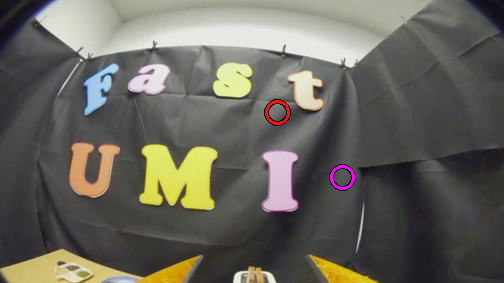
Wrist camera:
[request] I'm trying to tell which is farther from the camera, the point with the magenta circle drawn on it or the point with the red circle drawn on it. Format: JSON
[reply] {"answer": "point with the red circle drawn on it"}
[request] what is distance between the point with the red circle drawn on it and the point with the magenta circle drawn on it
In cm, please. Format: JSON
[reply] {"answer_cm": 48.8}
